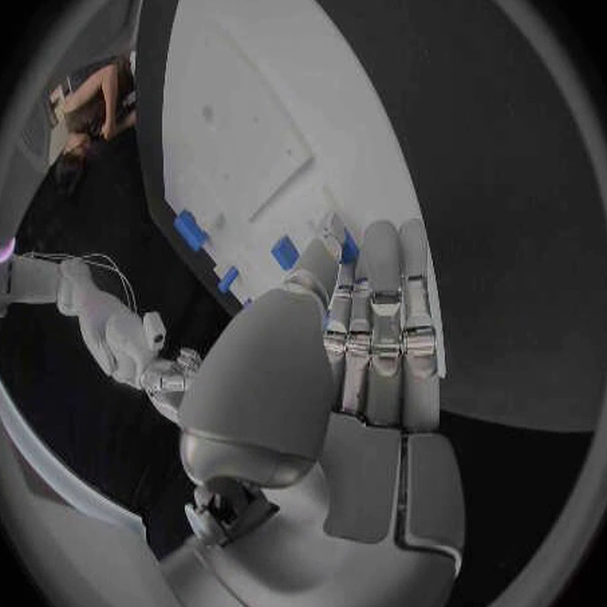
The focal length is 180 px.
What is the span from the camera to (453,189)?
2.98 inches

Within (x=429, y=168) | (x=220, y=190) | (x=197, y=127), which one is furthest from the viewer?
(x=220, y=190)

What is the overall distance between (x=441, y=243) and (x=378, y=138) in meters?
0.068

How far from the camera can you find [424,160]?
0.078 metres

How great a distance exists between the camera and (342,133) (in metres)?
0.091

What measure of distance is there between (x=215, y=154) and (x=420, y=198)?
0.182 metres

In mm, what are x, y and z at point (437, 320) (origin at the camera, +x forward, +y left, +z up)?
(138, -120, -12)

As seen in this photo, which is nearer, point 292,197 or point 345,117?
point 345,117

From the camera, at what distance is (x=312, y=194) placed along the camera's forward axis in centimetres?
13.0

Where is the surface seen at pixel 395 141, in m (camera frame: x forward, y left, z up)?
(0.079, -0.051, 0.072)

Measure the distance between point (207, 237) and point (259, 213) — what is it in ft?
0.573

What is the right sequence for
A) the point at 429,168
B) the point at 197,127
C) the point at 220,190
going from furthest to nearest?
the point at 220,190 → the point at 197,127 → the point at 429,168

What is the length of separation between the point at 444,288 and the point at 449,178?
0.070 meters

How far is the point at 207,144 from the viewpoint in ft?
0.469

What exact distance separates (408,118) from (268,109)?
0.085m

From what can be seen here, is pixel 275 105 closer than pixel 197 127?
Yes

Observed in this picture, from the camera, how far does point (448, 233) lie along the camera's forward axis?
0.093 metres

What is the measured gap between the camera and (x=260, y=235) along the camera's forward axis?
0.203 meters

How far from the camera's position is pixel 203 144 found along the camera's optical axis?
145 millimetres

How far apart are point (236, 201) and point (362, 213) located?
136 mm

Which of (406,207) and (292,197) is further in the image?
(292,197)

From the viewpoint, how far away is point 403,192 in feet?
0.313

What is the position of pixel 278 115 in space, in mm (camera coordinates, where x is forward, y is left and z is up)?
(94, 16, 97)
